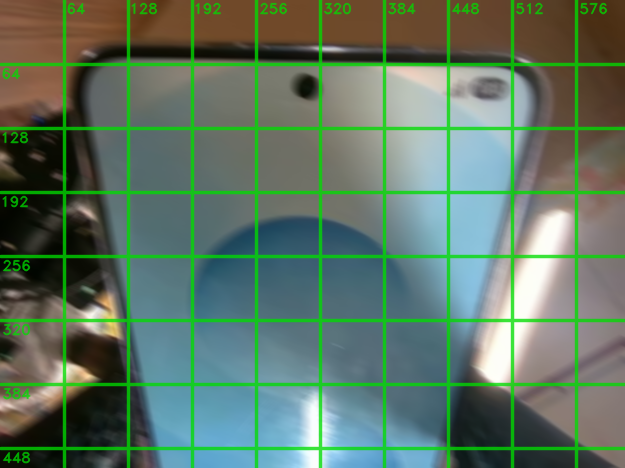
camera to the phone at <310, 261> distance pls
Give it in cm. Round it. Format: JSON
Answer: {"result_cm": 7}
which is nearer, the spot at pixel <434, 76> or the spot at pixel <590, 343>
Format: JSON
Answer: {"result": "spot at pixel <434, 76>"}
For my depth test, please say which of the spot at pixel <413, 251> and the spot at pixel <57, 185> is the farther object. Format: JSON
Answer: {"result": "spot at pixel <57, 185>"}
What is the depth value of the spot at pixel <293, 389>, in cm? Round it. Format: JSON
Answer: {"result_cm": 9}
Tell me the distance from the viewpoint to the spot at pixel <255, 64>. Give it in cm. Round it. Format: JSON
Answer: {"result_cm": 6}
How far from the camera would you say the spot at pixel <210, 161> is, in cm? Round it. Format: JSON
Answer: {"result_cm": 7}
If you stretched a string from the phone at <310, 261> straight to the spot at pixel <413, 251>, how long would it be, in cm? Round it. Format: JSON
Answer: {"result_cm": 2}
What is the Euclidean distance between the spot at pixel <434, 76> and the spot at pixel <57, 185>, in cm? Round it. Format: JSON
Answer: {"result_cm": 33}
